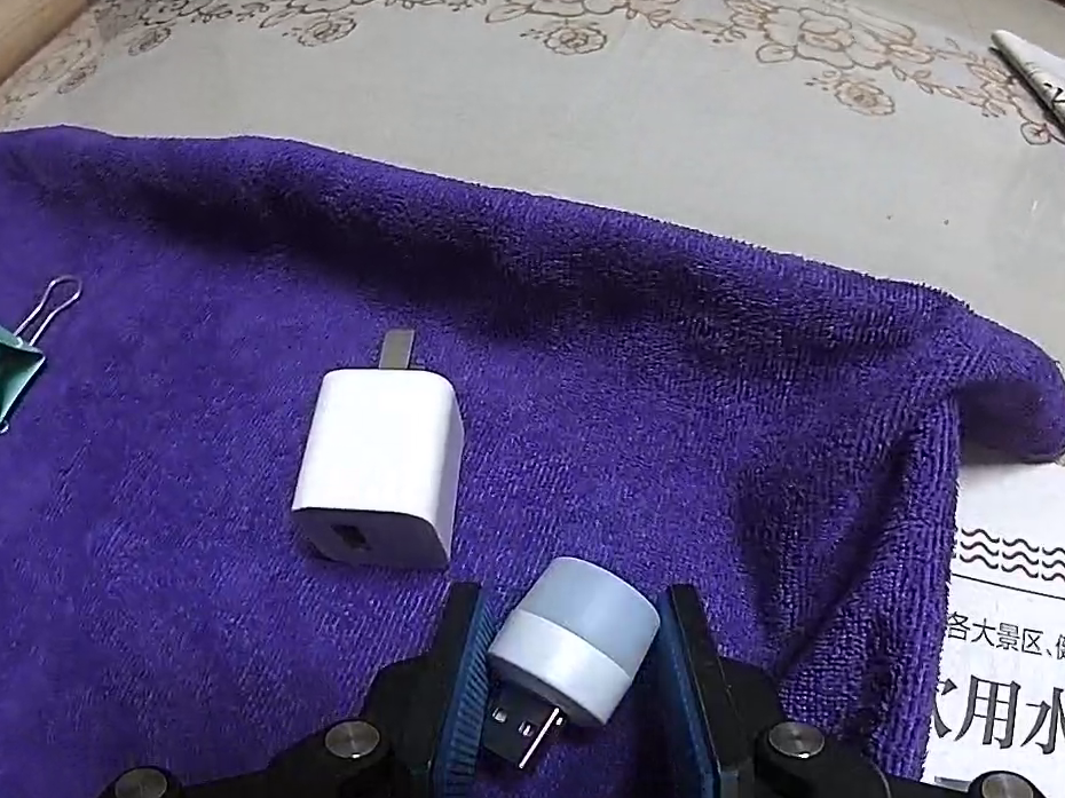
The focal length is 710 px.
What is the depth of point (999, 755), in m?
0.113
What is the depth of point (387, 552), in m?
0.124
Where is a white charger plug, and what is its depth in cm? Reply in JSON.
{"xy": [383, 483], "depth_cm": 11.2}
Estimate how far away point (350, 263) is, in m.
0.157
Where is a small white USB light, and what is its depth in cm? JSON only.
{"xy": [577, 655], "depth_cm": 10.1}
